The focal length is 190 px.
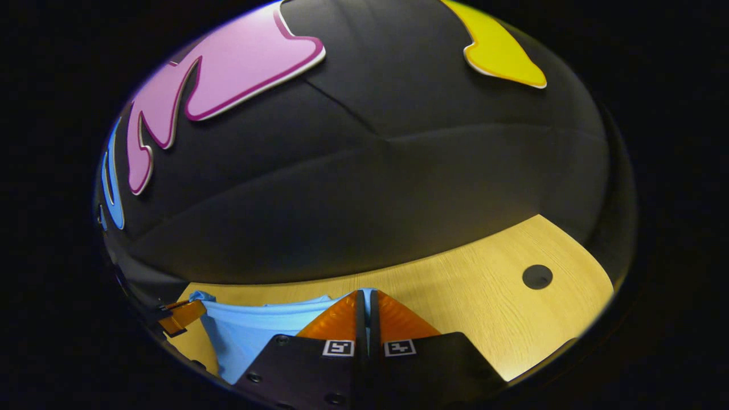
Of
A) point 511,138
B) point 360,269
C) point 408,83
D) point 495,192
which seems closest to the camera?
point 408,83

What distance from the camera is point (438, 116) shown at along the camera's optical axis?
131mm

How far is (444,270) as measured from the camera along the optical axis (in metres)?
0.257

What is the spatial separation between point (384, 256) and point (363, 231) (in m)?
0.079

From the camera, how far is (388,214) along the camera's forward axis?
8.27 inches

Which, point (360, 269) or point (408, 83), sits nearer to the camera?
point (408, 83)

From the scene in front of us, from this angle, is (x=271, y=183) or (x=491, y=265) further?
(x=491, y=265)

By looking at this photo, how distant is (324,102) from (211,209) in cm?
20.7

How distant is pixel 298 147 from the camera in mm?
143

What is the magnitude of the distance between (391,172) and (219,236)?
0.273m

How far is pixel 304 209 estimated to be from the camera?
0.193 meters

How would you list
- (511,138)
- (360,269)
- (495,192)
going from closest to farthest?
(511,138), (495,192), (360,269)

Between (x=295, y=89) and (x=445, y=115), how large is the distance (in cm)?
12.9

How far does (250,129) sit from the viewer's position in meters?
0.122

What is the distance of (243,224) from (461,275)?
32.2 centimetres

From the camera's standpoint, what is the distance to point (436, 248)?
0.281m

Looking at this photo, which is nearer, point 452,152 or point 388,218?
point 452,152

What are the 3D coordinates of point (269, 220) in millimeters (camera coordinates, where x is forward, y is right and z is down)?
(200, -117, 14)

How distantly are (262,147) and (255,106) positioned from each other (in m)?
0.044

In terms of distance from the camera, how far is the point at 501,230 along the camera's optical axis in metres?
0.278

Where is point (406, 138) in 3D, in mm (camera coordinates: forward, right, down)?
(146, 37, -71)

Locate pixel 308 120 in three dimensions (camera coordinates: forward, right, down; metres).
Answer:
(0.127, -0.045, -0.082)

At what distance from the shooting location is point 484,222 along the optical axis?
246mm
